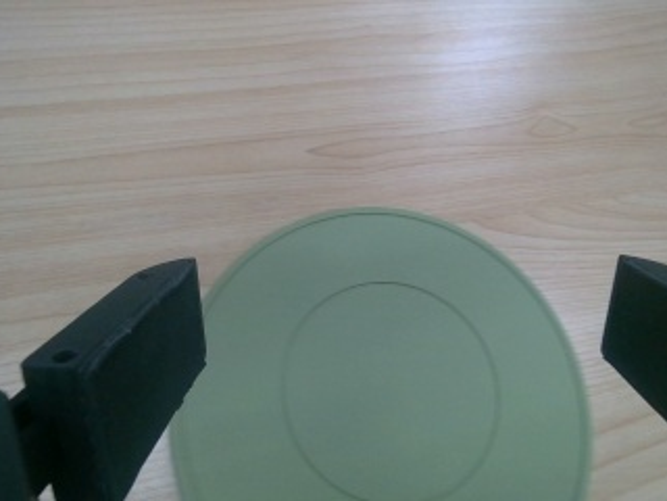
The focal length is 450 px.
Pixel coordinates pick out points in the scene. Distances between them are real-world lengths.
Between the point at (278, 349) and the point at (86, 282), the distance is eight centimetres.
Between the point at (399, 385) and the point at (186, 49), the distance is twenty-one centimetres.
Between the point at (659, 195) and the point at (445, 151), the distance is twelve centimetres.
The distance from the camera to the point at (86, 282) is nineteen centimetres.
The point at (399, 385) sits eighteen centimetres from the camera.
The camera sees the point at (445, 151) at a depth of twenty-four centimetres.
